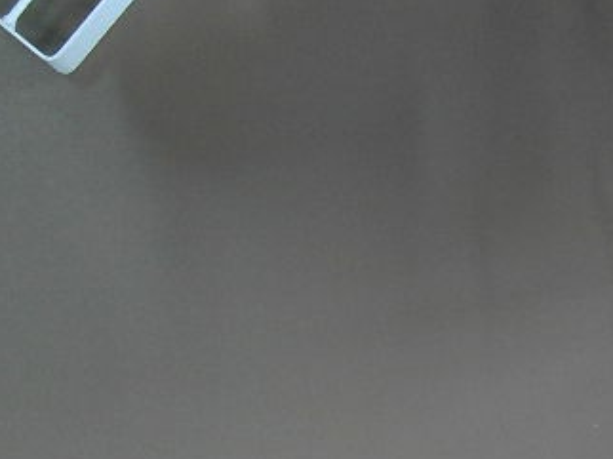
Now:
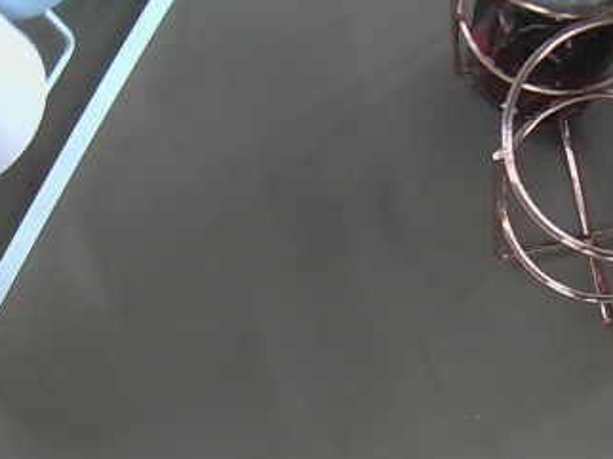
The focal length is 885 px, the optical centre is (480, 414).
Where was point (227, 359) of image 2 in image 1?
[379, 114]
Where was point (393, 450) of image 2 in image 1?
[535, 261]
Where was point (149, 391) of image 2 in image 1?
[285, 127]
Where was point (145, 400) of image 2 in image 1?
[279, 137]
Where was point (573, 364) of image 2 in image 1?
out of view
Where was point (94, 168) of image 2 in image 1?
out of view
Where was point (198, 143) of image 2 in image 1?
out of view
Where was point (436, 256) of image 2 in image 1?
out of view
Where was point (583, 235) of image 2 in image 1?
out of view
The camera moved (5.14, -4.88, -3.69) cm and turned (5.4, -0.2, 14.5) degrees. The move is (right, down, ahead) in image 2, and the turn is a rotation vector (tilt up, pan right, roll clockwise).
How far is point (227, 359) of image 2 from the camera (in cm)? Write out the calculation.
Match in image 1: (379, 114)
Lens distortion: small
With the camera's turn undone = (379, 114) rotated by (-5.4, 0.2, -14.5) degrees = (325, 237)
Shift in y = 237 - 359 = -122 px
Pixels from centre = 237 - 414 = -177 px
Depth = (focal length * move down - pixels from centre * move ahead) / shift = (885 * (-4.88) - (-177) * (-3.69)) / (-122) = (-4318.8 - 653.13) / (-122) = -4971.93 / (-122) = 40.8 cm
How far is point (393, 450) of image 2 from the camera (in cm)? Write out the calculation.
Match in image 1: (535, 261)
Lens distortion: small
With the camera's turn undone = (535, 261) rotated by (-5.4, 0.2, -14.5) degrees = (508, 336)
Shift in x = 508 - 393 = 115 px
Pixels from centre = 508 - 480 = 28 px
Depth = (focal length * move right - pixels from centre * move ahead) / shift = (885 * 5.14 - 28 * (-3.69)) / 115 = (4548.9 - (-103.32)) / 115 = 4652.22 / 115 = 40.5 cm
